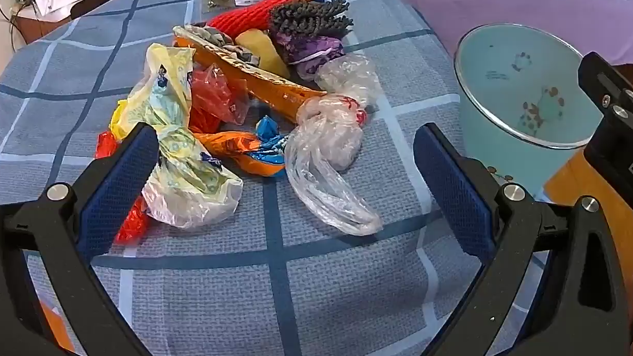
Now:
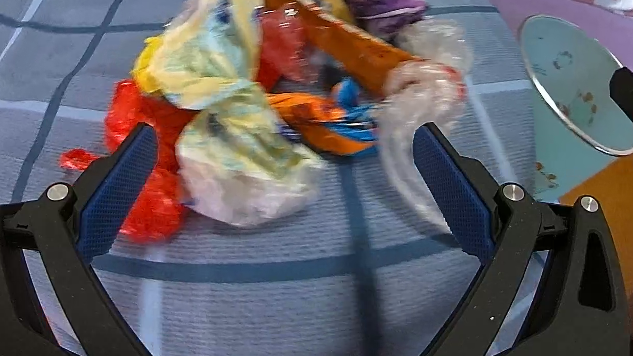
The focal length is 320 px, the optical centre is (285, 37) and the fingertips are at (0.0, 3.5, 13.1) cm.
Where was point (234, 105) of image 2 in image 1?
[170, 142]
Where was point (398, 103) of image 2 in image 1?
[301, 133]
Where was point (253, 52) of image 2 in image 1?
[186, 105]
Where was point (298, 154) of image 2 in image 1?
[223, 176]
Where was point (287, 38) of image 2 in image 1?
[216, 91]
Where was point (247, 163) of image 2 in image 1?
[182, 182]
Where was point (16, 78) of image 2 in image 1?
[29, 138]
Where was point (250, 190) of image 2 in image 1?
[188, 202]
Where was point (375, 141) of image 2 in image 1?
[284, 163]
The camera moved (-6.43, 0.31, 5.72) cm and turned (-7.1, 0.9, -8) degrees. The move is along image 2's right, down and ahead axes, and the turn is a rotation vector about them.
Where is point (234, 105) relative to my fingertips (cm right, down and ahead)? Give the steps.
In image 1: (170, 142)
Lens distortion: too large to triangulate
Estimated depth ≈ 14.4 cm
Right of the camera = (x - centre x) * depth / focal length = (234 - 285) * 14.4 / 320 = -2.3 cm
Down from the camera = (y - centre y) * depth / focal length = (105 - 37) * 14.4 / 320 = 3.1 cm
Offset = (right, down, depth) - fingertips = (-2.3, 3.1, 14.4) - (0.0, 3.5, 13.1) = (-2.3, -0.4, 1.3) cm
Between the fingers? maybe
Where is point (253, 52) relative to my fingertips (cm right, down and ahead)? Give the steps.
In image 1: (186, 105)
Lens distortion: too large to triangulate
Estimated depth ≈ 17.6 cm
Right of the camera = (x - centre x) * depth / focal length = (253 - 285) * 17.6 / 320 = -1.8 cm
Down from the camera = (y - centre y) * depth / focal length = (52 - 37) * 17.6 / 320 = 0.8 cm
Offset = (right, down, depth) - fingertips = (-1.8, 0.8, 17.6) - (0.0, 3.5, 13.1) = (-1.8, -2.7, 4.5) cm
Between the fingers? no
